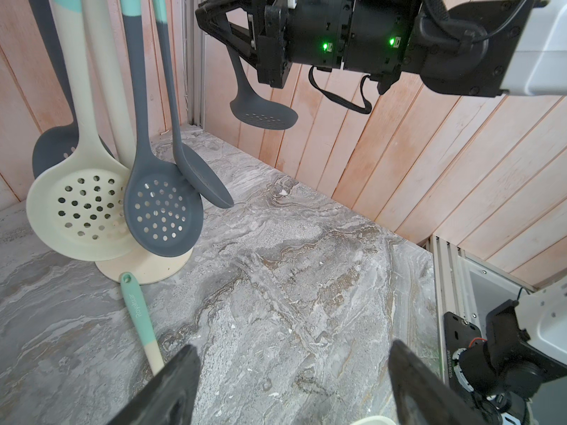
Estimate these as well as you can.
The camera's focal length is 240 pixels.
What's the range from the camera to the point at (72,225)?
24.7 centimetres
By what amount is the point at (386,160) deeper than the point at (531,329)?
28.1 centimetres
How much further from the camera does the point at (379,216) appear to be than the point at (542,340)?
37.4 centimetres
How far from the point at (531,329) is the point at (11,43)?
76.1 centimetres
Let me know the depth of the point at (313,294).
40.9 centimetres
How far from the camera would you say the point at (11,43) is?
33.5 centimetres
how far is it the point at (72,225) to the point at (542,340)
54.8 centimetres
